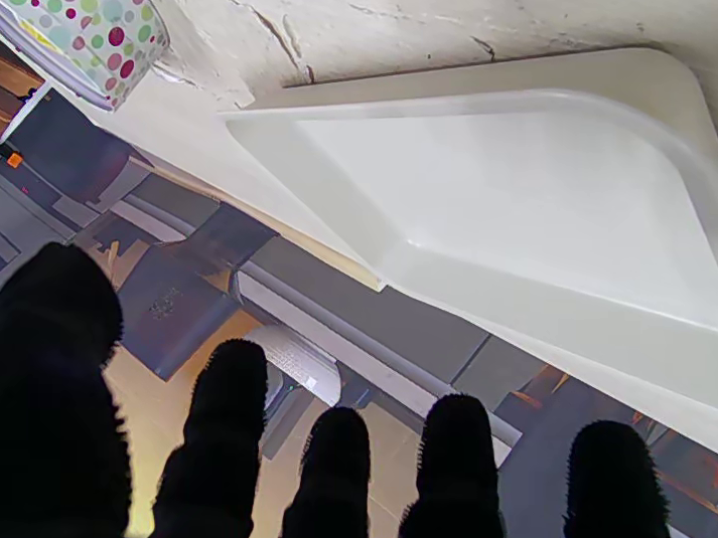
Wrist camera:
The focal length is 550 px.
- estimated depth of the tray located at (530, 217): 316 mm
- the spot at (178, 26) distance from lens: 396 mm
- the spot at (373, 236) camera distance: 460 mm
